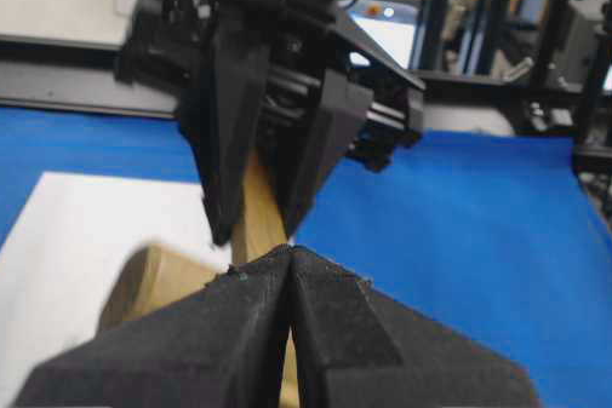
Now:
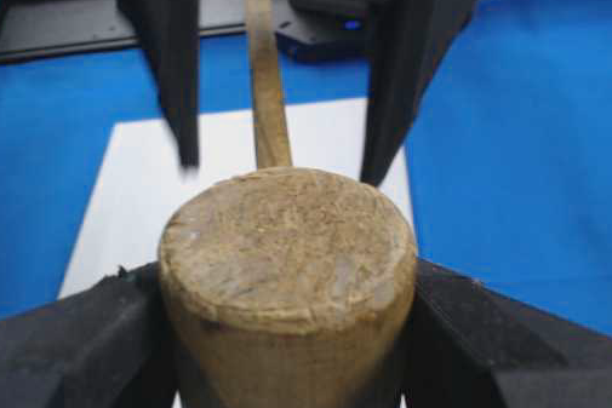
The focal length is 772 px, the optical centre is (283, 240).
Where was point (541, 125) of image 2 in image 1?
[408, 239]
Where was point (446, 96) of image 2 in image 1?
[335, 203]
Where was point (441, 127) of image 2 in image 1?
[327, 227]
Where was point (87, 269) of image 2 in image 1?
out of view
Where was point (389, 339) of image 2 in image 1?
moved
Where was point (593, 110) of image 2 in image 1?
[450, 235]
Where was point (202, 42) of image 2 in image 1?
[132, 121]
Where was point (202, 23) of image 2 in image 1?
[135, 106]
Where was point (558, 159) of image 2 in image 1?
[417, 267]
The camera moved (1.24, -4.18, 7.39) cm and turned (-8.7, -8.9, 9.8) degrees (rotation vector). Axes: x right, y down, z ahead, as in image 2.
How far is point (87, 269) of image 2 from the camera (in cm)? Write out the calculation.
Match in image 1: out of view, so can't triangulate
Depth ≈ 48.5 cm
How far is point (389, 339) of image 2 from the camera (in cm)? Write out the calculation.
Match in image 1: it moved, so can't triangulate
Depth ≈ 11.8 cm
